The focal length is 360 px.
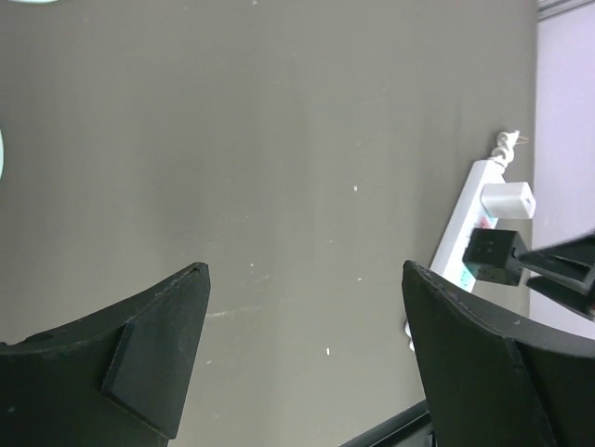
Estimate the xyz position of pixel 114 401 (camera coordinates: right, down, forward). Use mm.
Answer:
(-40, 38, 77)

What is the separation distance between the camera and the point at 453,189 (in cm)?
54.7

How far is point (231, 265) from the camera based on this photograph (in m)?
0.326

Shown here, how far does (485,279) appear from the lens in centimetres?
52.0

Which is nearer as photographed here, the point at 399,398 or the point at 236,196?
the point at 236,196

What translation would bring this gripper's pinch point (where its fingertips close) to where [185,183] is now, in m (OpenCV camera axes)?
(-0.097, -0.052, 0.148)

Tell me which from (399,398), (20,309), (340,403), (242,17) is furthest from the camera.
(399,398)

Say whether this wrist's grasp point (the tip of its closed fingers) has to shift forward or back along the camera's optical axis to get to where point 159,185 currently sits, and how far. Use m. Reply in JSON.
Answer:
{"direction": "forward", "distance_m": 0.135}

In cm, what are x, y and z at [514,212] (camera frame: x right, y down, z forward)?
(30.7, -1.6, 52.1)

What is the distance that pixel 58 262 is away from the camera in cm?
24.6

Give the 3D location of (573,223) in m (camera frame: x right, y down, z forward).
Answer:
(0.548, 0.000, 0.727)

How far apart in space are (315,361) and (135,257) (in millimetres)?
222

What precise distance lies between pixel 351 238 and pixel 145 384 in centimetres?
34.2

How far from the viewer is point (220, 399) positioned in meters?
0.325

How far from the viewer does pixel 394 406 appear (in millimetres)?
483

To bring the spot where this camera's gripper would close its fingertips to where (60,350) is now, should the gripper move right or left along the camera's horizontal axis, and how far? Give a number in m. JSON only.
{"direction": "left", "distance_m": 0.042}

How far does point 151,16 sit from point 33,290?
21.5 cm

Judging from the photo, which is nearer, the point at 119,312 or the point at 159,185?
the point at 119,312

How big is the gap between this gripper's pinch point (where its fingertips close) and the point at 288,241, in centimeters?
21.5

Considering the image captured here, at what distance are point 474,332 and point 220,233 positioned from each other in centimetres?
26.1

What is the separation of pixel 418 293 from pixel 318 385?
313mm

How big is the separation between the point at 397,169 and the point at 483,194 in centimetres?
16.6

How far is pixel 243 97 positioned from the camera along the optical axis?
32.6cm

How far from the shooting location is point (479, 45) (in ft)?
1.906

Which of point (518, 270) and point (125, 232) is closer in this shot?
point (125, 232)

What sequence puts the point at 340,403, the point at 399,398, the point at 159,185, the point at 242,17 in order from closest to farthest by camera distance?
the point at 159,185 < the point at 242,17 < the point at 340,403 < the point at 399,398

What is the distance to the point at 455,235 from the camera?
0.517 metres
